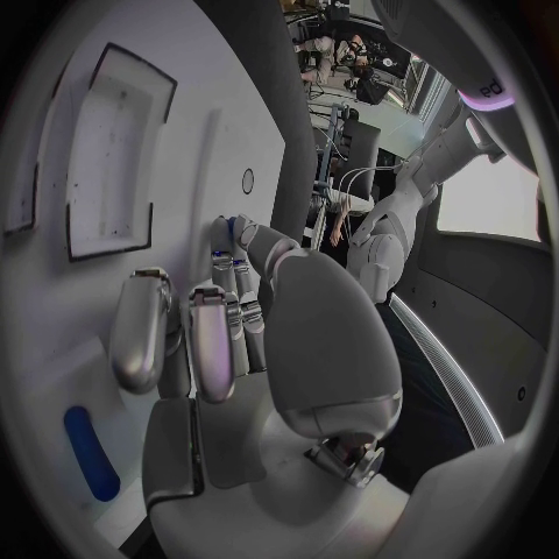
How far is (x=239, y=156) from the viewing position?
0.13 meters

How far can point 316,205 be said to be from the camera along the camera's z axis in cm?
155.2

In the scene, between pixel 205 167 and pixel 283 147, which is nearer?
pixel 205 167

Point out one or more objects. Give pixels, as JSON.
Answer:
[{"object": "task board", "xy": [233, 94]}]

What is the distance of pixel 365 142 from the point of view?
107.0cm

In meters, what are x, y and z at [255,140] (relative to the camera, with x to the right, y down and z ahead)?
(-0.022, -0.124, 0.149)

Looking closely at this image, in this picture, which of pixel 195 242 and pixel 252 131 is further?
pixel 252 131

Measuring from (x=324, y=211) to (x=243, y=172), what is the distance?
158.1 centimetres

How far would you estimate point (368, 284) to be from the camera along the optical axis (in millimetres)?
212

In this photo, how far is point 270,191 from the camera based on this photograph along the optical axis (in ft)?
0.74

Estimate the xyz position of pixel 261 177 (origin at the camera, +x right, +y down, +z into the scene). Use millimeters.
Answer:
(-18, -104, 185)

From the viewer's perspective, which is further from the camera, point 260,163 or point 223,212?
point 260,163

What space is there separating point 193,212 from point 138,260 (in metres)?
0.05

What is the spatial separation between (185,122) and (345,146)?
5.319ft

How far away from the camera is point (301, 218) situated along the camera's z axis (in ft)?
1.70

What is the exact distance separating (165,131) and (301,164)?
14.39 inches

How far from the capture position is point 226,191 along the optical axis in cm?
12.7

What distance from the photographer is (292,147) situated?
0.28 m
